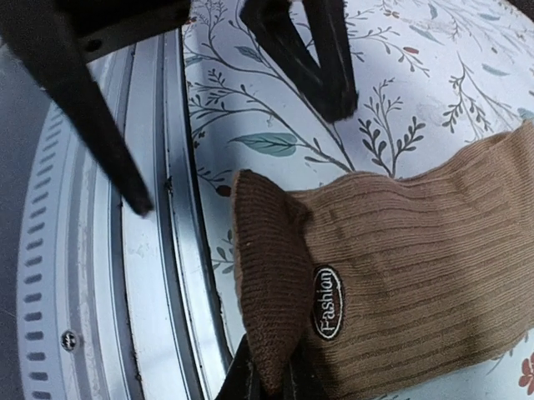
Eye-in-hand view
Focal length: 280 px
The oval brown badge at pixel (327, 316) — how wide is it in reality (cm)? Leave out the unit.
1.0
Not the pixel distance, the real one: how far is the oval brown badge at pixel (327, 316) from the fabric at pixel (414, 270) (cm)? Leave out the unit.
3.7
